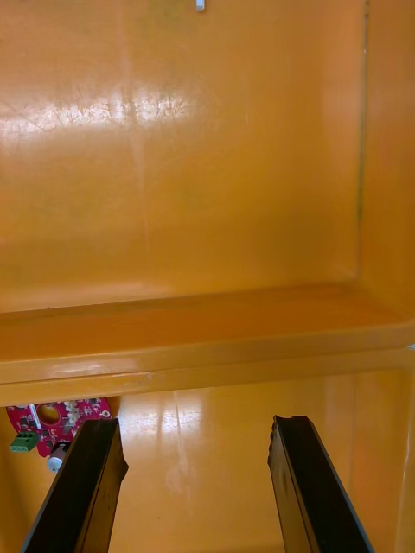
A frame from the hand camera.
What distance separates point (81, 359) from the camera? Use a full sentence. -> Measured from the camera, point (81, 359) is 19.5 centimeters away.
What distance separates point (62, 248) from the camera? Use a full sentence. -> Measured from the camera, point (62, 248) is 24.2 centimeters away.
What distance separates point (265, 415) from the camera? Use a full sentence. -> Measured from the camera, point (265, 415) is 28.5 centimeters away.
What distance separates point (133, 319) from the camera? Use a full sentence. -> Measured from the camera, point (133, 319) is 22.9 centimeters away.
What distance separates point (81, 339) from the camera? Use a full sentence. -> Measured from the camera, point (81, 339) is 20.9 centimeters away.
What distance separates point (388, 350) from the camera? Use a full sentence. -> Measured from the camera, point (388, 350) is 19.8 centimeters away.
